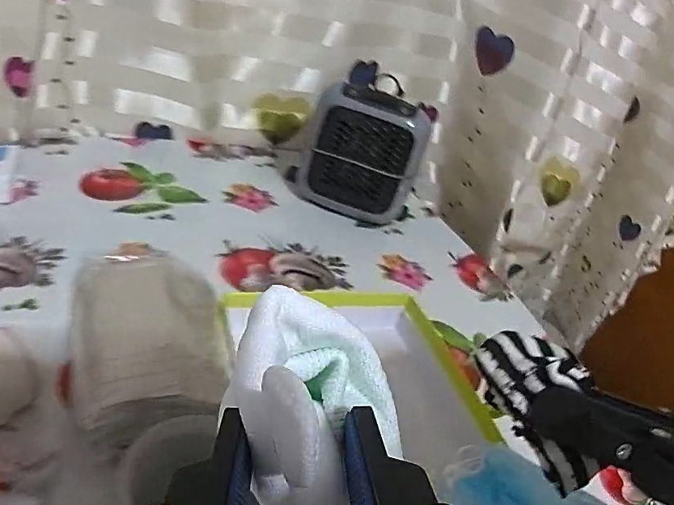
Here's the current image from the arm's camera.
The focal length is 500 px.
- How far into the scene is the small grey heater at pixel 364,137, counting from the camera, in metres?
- That's 0.469 metres.
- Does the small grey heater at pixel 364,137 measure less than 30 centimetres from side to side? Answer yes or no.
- Yes
